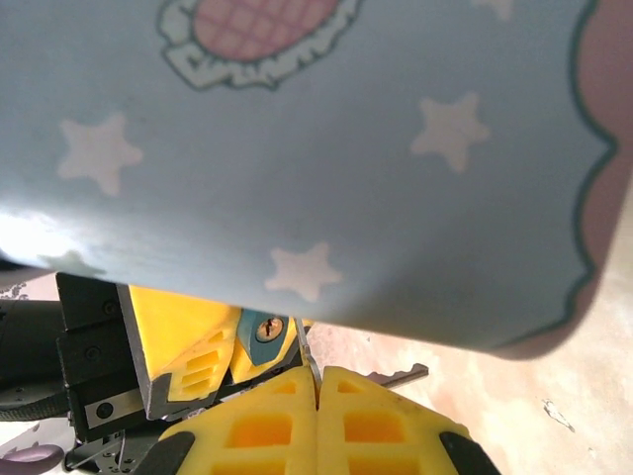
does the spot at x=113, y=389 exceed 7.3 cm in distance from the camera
yes
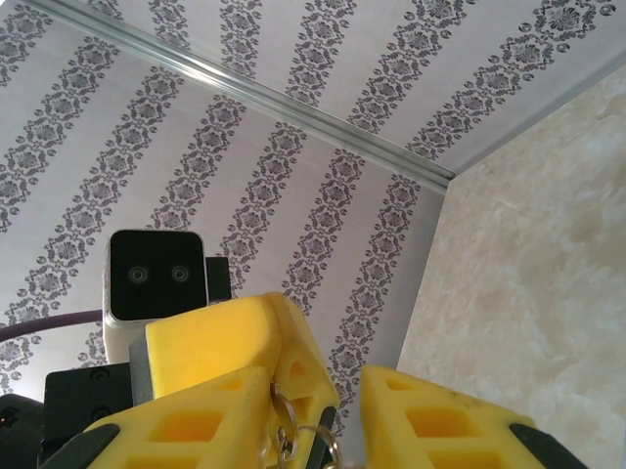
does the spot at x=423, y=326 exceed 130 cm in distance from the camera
no
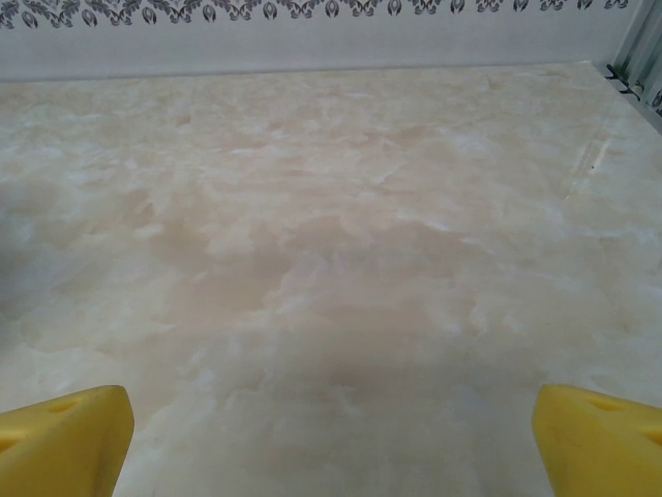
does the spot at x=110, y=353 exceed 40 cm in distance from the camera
no
